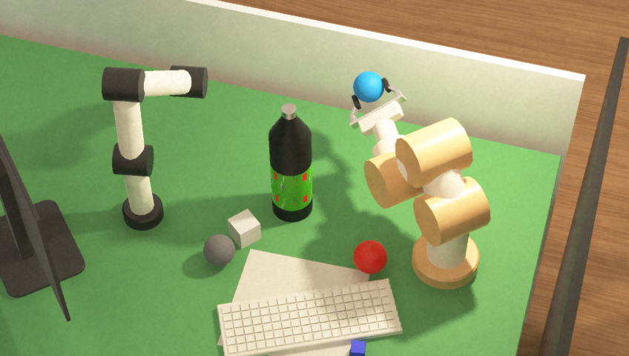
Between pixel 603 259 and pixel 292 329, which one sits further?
pixel 603 259

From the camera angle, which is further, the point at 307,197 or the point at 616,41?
the point at 616,41

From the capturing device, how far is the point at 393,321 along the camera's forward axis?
7.703ft

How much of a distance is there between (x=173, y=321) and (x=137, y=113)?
427mm

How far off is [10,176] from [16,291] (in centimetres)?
28.8

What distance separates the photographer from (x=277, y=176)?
2432 millimetres

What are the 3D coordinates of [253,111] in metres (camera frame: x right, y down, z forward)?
(-0.144, -0.156, 2.747)

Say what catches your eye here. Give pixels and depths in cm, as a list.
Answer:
- bottle [291,166]: 239.1 cm
- keyboard [308,319]: 235.6 cm

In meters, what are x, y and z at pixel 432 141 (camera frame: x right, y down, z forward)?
(0.226, -0.071, 2.252)

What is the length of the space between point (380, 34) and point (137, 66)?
628 millimetres

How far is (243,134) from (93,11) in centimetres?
48.4

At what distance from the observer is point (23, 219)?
93.16 inches

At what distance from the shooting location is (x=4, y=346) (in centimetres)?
233.7

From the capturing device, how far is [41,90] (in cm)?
279.8

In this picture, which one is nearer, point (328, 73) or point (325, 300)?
point (325, 300)

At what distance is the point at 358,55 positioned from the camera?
8.685ft

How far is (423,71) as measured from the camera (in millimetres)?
2623

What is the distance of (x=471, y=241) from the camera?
2453 mm
